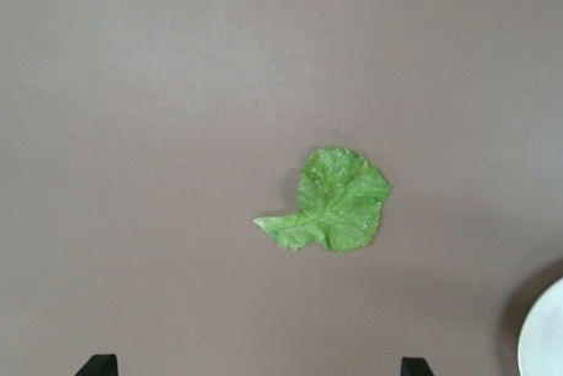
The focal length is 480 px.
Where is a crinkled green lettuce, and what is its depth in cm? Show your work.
Location: (343, 192)
Edge pixels: (296, 248), (371, 164)
Size in pixels = √((371 − 296)² + (248 − 164)²) = 113 px
Real size ≈ 14.1 cm
Depth = focal length × real size / size in pixels = 480 × 14.1 / 113 = 59.9 cm
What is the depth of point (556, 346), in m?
0.591
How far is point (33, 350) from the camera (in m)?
0.681
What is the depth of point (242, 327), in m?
0.641
